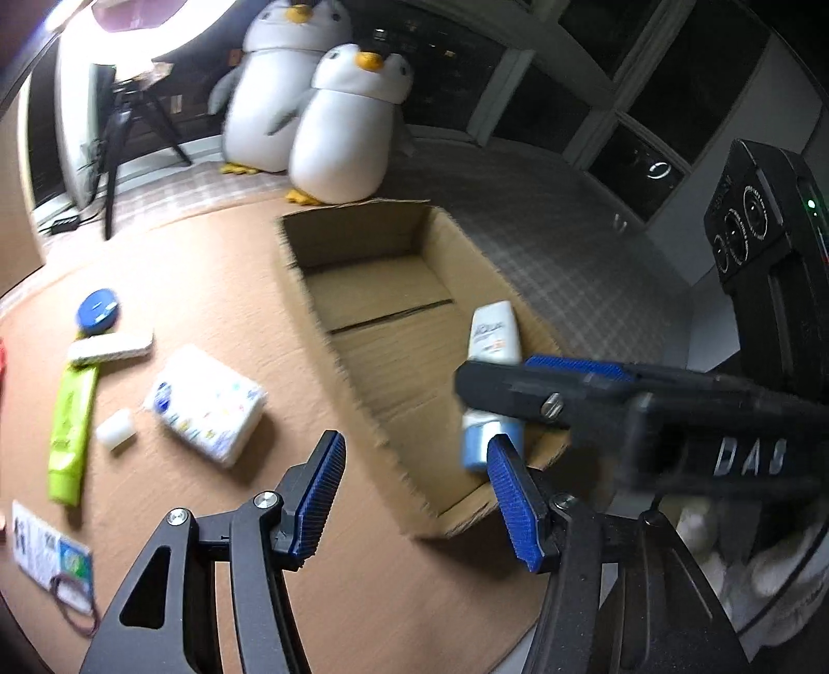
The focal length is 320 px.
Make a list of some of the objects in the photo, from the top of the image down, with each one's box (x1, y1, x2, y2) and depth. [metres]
- penguin plush toy: [269, 44, 412, 204], 0.264 m
- cardboard box: [278, 200, 567, 537], 0.295 m
- white tissue pack: [145, 345, 267, 467], 0.169 m

